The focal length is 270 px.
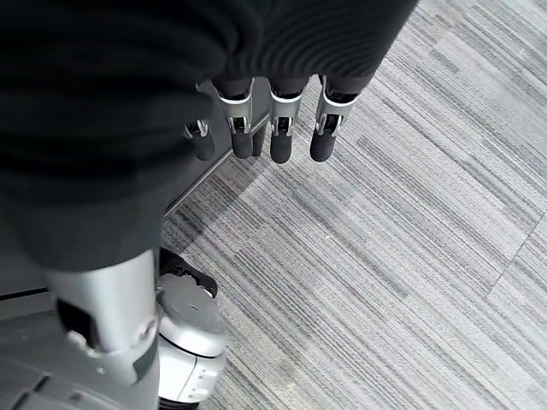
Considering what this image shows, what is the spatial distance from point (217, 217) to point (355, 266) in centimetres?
31.8

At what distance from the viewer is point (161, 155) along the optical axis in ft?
0.217

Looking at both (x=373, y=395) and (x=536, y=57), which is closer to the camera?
(x=373, y=395)

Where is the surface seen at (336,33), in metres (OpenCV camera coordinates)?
(0.019, -0.046, 0.068)

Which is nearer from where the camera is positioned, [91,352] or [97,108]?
[97,108]

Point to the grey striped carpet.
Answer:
(409,255)

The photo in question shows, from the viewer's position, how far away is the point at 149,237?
0.264 feet

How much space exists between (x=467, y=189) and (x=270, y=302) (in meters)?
0.515

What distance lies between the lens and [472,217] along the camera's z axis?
0.609 meters

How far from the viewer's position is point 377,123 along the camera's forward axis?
0.643 m

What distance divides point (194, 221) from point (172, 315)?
13.62 inches

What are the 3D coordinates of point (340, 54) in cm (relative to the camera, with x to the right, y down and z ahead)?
(2.2, -4.5, 7.5)

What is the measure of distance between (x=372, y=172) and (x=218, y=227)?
371 mm

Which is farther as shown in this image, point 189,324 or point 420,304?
point 420,304

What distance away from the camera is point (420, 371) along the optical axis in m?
0.551

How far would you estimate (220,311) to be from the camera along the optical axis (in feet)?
1.833

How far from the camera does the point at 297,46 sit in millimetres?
70

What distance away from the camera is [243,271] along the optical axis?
1.884 feet
